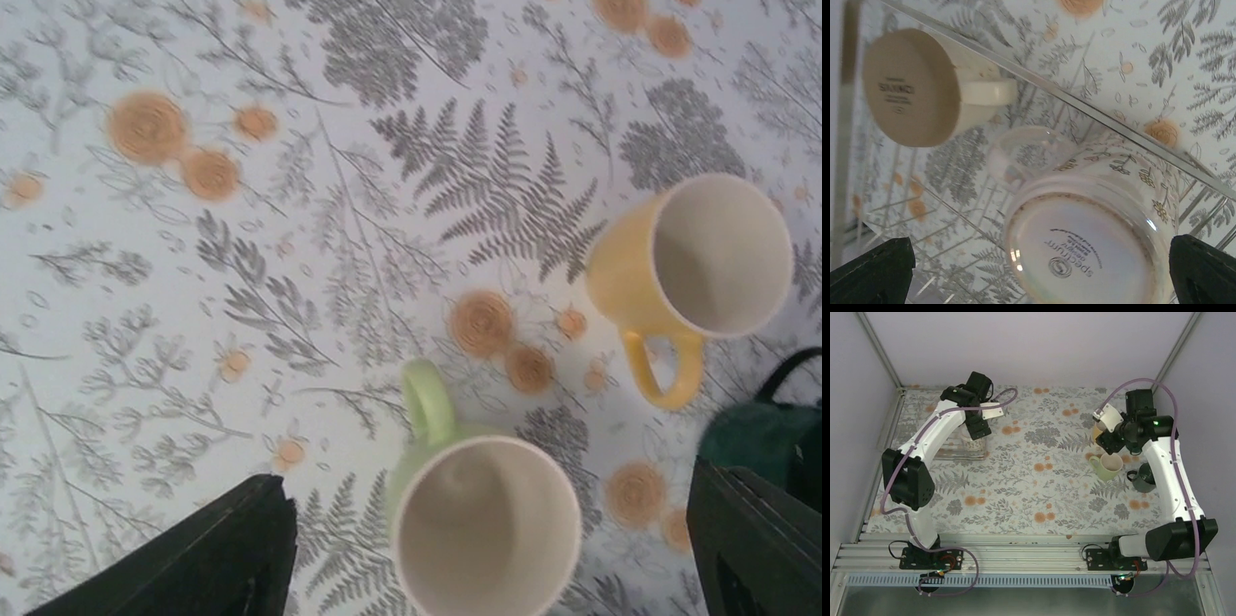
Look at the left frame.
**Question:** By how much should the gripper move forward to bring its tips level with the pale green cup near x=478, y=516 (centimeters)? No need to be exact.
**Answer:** 17 centimeters

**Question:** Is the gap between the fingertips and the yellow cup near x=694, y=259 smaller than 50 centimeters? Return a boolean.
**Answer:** true

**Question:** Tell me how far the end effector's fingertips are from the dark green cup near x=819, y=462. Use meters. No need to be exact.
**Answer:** 0.33 meters

